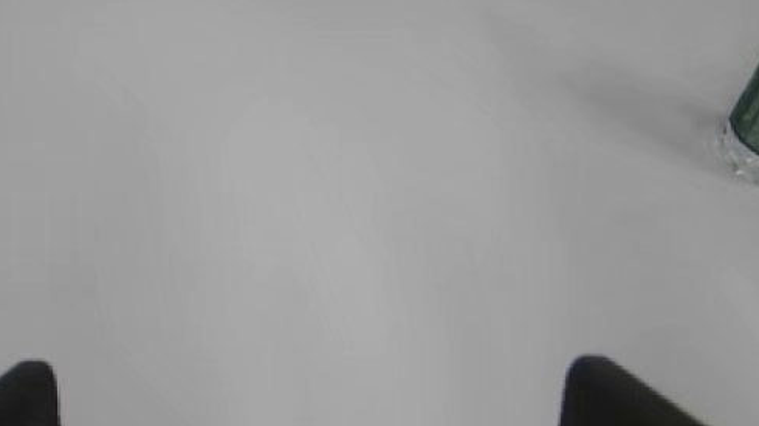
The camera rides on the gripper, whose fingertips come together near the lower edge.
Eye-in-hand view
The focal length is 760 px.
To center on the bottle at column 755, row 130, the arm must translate right.
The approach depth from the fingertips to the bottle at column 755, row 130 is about thirty-four centimetres.
